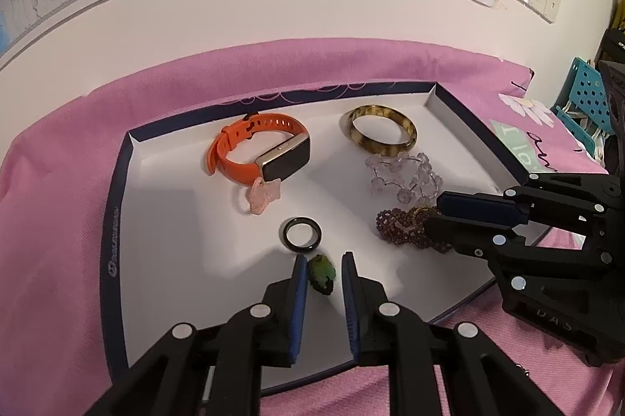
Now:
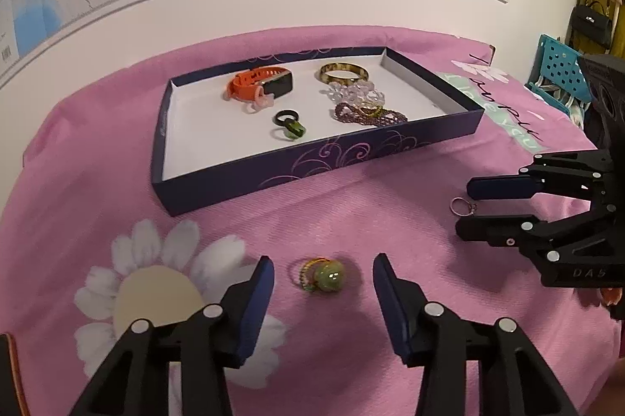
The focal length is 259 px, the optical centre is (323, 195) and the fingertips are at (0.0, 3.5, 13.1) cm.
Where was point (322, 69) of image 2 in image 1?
[351, 116]
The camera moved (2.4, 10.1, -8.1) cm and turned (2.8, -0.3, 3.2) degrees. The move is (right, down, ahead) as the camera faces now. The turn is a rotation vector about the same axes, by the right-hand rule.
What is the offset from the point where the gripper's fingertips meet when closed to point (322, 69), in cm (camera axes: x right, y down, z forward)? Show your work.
Match in image 1: (351, 116)
Lens distortion: too large to triangulate
Depth by eye ≈ 30.0 cm
Right of the camera ≈ -0.1 cm
Down from the camera ≈ -16.0 cm
Offset = (right, down, depth) - fingertips = (-0.1, -16.0, 30.0) - (0.0, 3.5, 13.1) = (-0.1, -19.5, 16.9) cm
Would the fingertips close on that exact spot? no
